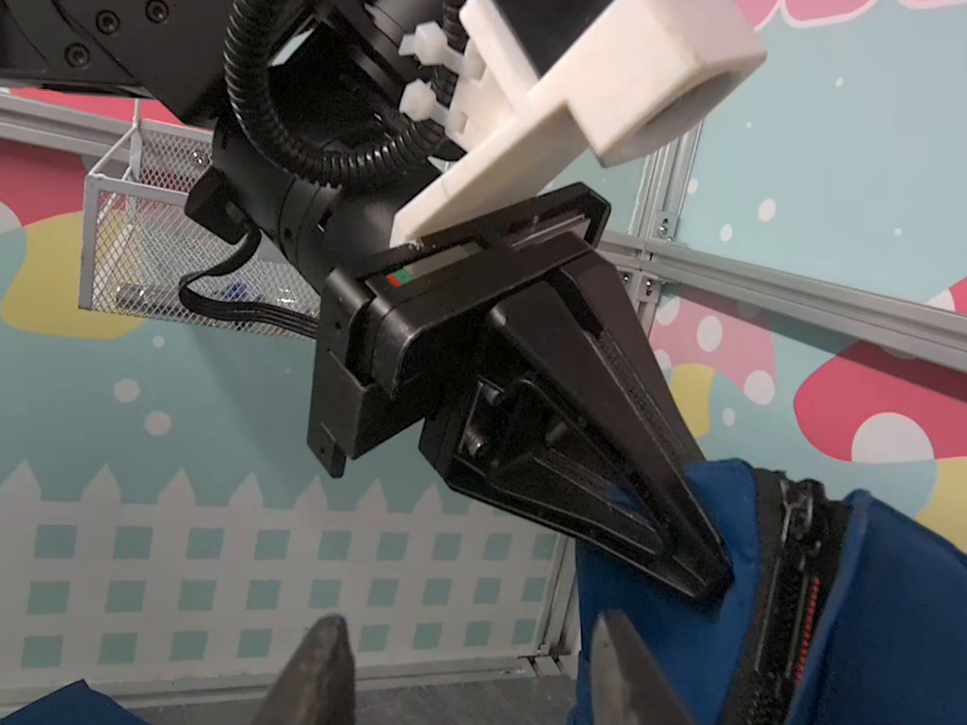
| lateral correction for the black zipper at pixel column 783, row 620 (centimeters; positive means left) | -6.3 |
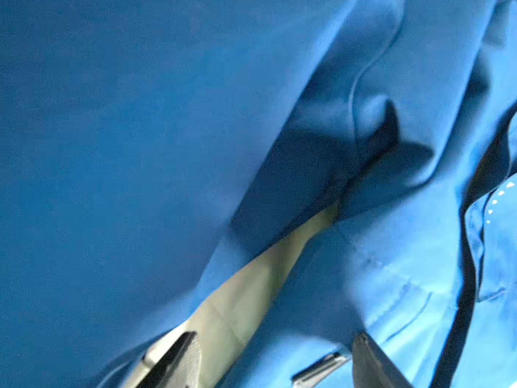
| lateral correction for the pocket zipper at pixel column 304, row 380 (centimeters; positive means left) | -1.3 |
